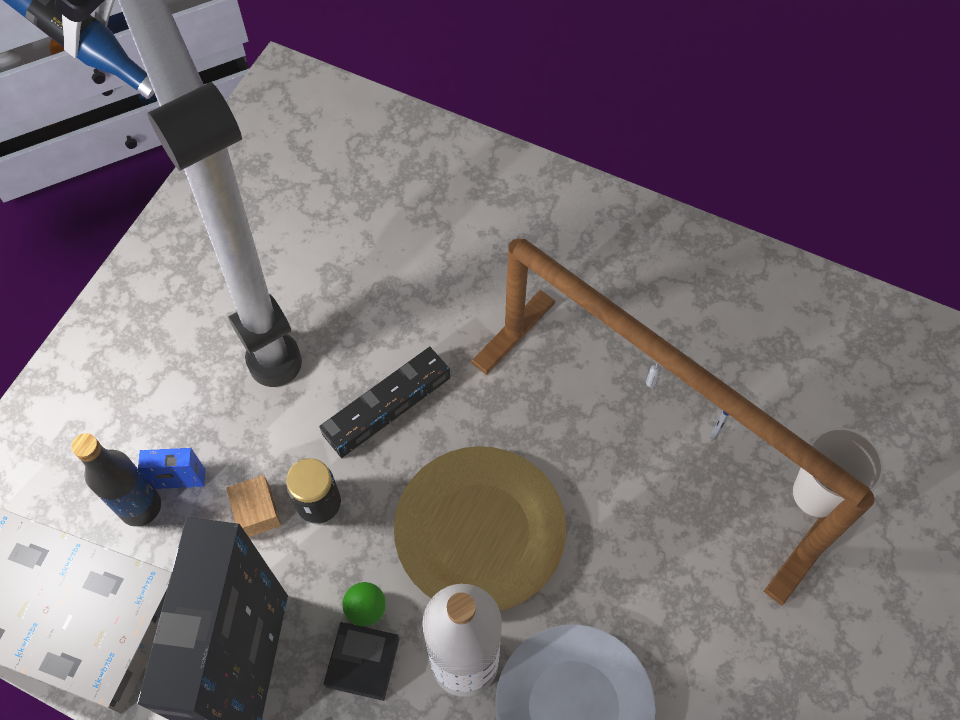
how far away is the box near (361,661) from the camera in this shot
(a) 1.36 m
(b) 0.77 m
a
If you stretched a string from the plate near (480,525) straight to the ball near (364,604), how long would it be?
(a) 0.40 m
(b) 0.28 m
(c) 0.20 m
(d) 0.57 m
c
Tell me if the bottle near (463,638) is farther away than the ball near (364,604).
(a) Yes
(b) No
b
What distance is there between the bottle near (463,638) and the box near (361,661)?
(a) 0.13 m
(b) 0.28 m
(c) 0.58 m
b
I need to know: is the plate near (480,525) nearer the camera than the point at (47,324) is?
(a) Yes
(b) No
a
